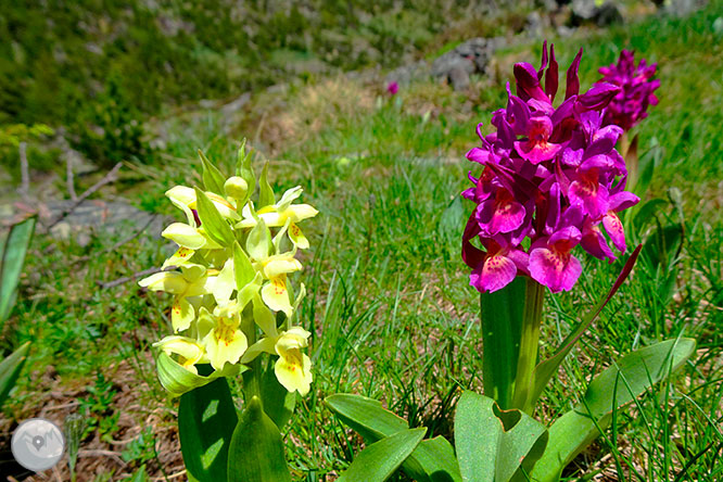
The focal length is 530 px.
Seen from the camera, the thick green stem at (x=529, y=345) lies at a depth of 17 centimeters.
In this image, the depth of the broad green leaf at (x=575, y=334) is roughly 15 centimeters.
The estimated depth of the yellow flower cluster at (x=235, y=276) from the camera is 15 centimeters.
